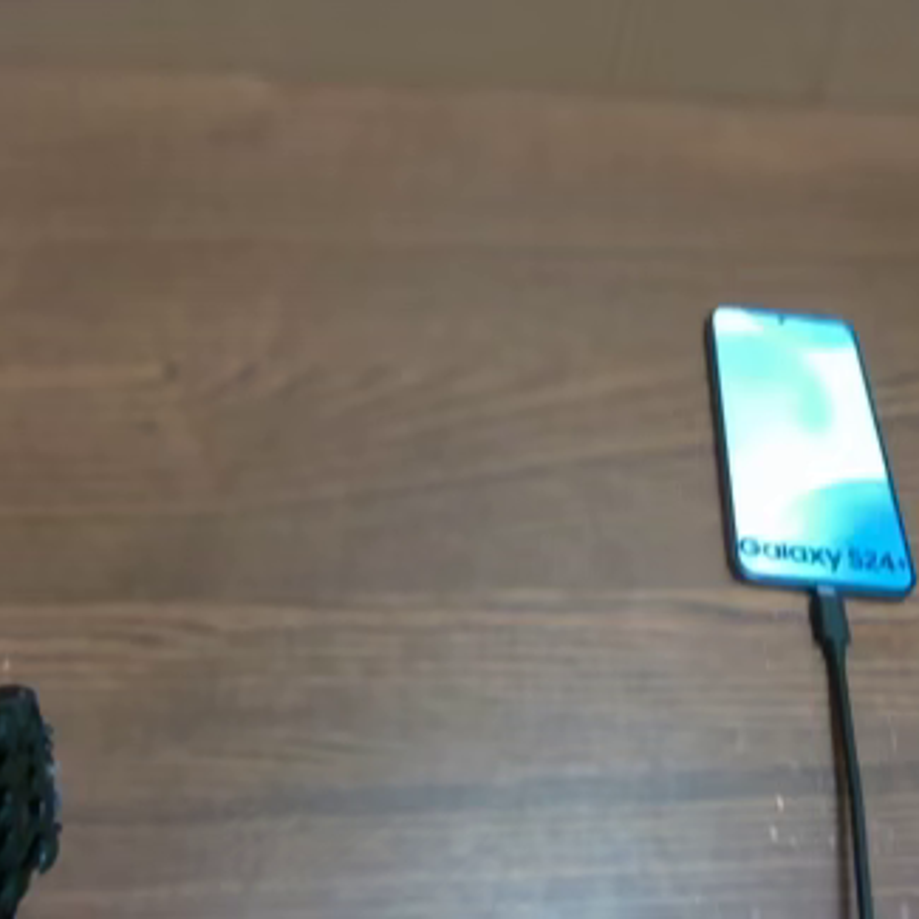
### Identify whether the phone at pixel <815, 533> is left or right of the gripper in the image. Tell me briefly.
The phone at pixel <815, 533> lies to the gripper's right.

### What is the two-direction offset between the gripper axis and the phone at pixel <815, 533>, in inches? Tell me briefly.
Move the gripper 5.3 in right and 5.6 in down.

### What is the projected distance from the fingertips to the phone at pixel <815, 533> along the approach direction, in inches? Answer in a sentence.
For the fingertips to be even with the phone at pixel <815, 533>, the arm must advance 10.0 in.

